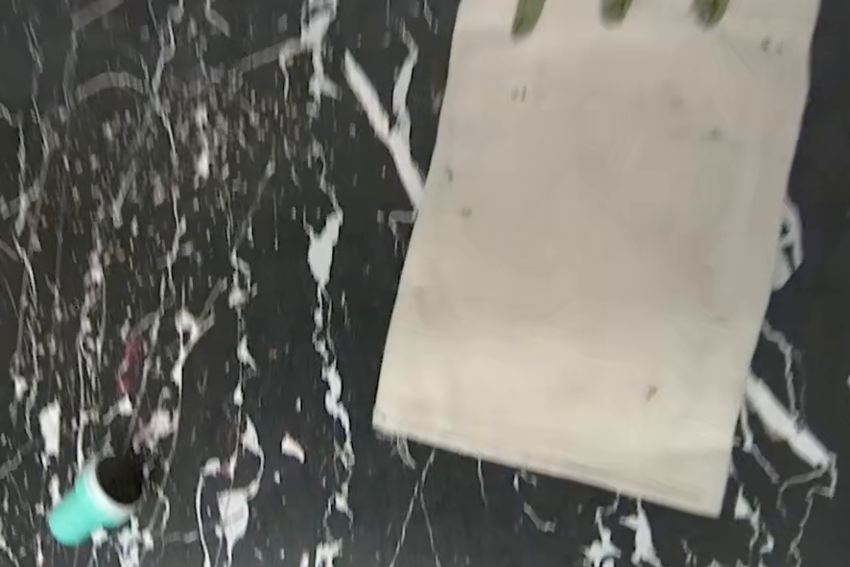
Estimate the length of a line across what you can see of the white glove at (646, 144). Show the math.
Physical span ≈ 12.9 cm
Edge pixels: (444, 100), (786, 175)
Span in pixels = sqrt((786 - 444)^2 + (175 - 100)^2) = 350 px
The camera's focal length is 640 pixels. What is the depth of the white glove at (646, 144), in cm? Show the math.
Depth = focal length * physical span / span in pixels = 640 * 12.9 / 350 = 23.6 cm
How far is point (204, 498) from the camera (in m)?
0.263
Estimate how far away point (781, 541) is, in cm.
22.3
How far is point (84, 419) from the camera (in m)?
0.277
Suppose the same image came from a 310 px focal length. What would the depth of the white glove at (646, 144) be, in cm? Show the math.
Depth = focal length * physical span / span in pixels = 310 * 12.9 / 350 = 11.4 cm
